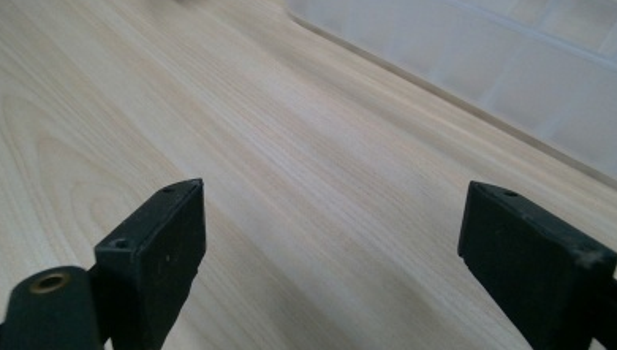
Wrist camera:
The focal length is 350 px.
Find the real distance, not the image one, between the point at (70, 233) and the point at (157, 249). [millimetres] Best guess: 102 millimetres.
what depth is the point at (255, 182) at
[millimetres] 149 millimetres from the camera.
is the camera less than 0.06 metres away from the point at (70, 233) No.
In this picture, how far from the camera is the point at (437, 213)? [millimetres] Roughly 139 millimetres.
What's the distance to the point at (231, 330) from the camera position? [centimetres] About 12 centimetres.
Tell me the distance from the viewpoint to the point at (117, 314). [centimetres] It's roughly 6 centimetres from the lens.
